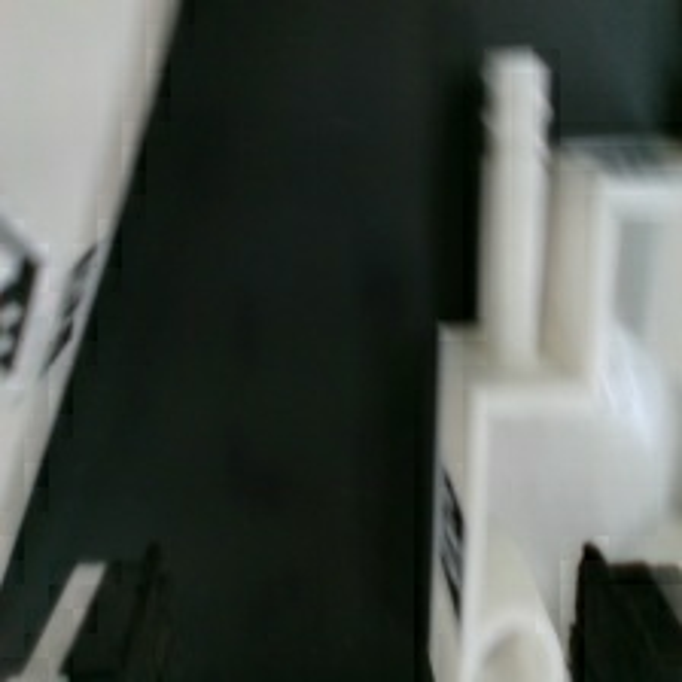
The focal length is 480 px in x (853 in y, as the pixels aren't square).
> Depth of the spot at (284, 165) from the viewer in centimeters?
~14.1 centimeters
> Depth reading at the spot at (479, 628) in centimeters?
~14.7 centimeters
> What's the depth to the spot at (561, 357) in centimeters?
~14.3 centimeters
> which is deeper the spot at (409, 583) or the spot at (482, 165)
the spot at (409, 583)
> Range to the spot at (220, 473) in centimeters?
~15.8 centimeters
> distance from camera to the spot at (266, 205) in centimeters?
~14.3 centimeters
